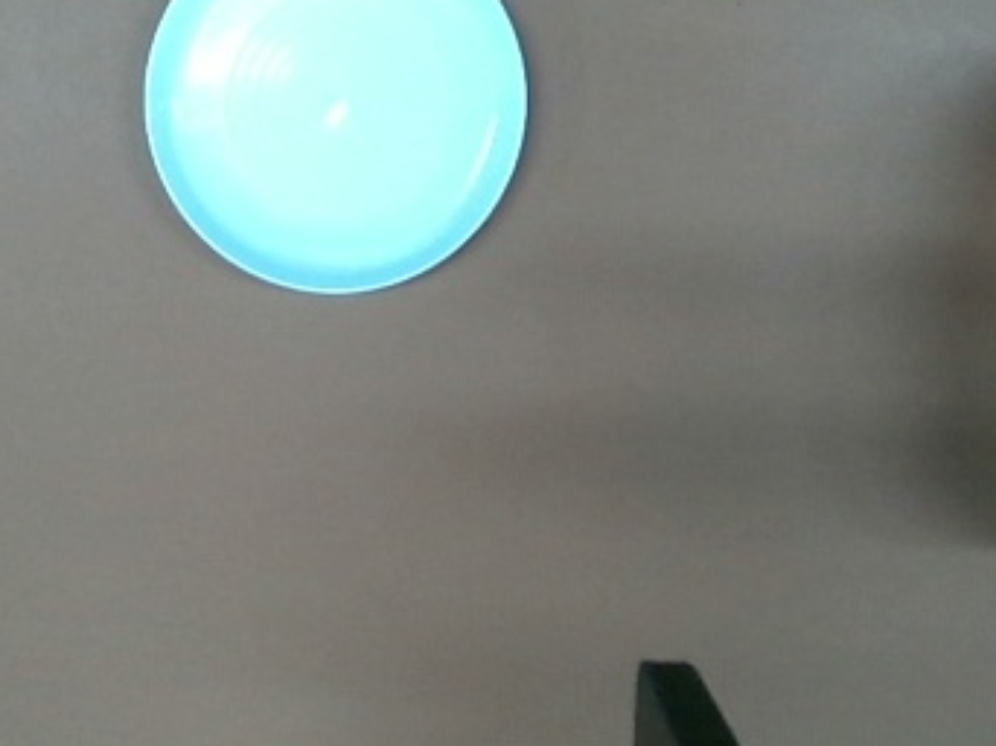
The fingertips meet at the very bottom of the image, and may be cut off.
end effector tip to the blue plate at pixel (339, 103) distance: 42.8 cm
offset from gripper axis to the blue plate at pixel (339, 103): left by 0.7 cm / up by 12.3 cm
